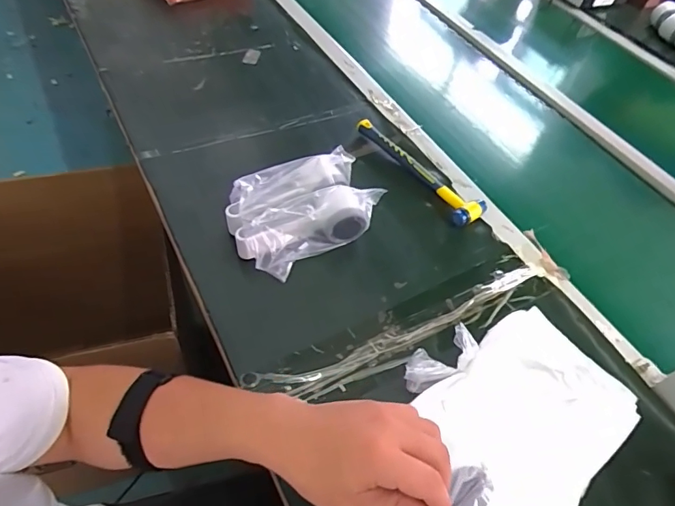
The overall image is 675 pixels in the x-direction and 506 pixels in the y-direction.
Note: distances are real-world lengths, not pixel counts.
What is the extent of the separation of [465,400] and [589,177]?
2.133 ft

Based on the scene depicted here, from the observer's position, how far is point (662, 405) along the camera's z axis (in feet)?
1.68

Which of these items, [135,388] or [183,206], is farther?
[183,206]

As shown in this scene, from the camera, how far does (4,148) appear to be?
1.72 metres

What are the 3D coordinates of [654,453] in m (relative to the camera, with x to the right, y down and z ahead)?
(0.326, 0.206, 0.473)

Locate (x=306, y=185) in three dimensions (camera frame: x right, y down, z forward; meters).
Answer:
(-0.039, -0.087, 0.593)

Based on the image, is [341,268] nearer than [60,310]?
Yes

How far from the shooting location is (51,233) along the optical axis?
88.2 cm

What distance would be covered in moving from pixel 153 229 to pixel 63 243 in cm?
16.7

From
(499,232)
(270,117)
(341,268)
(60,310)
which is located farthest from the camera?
(60,310)

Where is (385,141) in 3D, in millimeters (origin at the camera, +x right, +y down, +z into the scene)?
(76, -176, 727)

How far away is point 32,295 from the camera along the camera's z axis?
35.69 inches

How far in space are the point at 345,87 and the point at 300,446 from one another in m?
0.67

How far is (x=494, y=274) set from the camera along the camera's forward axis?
60.9cm

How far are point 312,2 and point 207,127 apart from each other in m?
0.93

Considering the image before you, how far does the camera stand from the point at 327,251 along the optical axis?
598 mm

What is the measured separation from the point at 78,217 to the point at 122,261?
0.395 feet

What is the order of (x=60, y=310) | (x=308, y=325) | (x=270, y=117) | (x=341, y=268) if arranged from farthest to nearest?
(x=60, y=310) > (x=270, y=117) > (x=341, y=268) > (x=308, y=325)

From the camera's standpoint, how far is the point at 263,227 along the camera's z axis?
0.55 m

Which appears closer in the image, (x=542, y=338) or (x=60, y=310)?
(x=542, y=338)

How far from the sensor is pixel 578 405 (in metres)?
0.45

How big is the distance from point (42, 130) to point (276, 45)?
1.34 metres

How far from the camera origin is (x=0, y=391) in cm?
32.9
